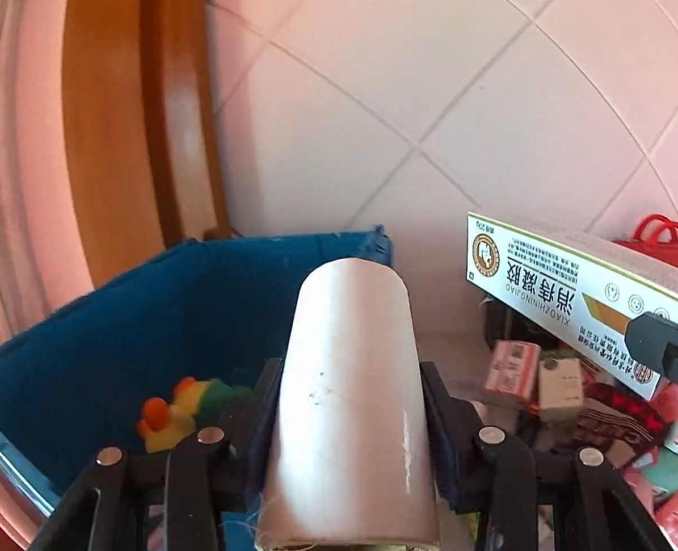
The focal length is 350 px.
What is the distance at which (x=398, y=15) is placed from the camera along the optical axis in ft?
1.912

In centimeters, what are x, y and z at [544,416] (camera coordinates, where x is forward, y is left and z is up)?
(45.1, -32.5, -22.3)

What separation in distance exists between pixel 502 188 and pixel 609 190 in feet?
0.941

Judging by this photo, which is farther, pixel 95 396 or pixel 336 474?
pixel 95 396

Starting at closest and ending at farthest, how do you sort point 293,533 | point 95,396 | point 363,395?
point 293,533 < point 363,395 < point 95,396

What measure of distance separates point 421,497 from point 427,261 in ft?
2.356

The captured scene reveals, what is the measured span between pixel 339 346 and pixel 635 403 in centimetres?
43.2

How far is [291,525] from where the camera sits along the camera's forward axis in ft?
0.204

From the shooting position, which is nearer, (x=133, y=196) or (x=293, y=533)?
(x=293, y=533)

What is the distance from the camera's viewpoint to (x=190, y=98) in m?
0.612

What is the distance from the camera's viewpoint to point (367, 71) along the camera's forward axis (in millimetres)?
641

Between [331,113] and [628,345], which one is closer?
[628,345]

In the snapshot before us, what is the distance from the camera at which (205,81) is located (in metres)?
0.628

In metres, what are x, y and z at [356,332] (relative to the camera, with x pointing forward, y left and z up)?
(0.106, -0.005, -0.017)

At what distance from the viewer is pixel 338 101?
0.674 m

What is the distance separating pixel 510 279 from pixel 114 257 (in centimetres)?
83.7

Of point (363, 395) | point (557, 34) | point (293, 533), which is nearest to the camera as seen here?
point (293, 533)

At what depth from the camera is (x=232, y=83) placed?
689 mm

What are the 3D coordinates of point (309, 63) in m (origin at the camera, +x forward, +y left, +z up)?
(0.652, 0.066, 0.456)

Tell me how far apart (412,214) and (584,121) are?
1.545 ft

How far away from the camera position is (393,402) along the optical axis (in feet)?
0.290

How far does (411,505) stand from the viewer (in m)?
0.065

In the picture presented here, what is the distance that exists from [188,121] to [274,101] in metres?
0.193
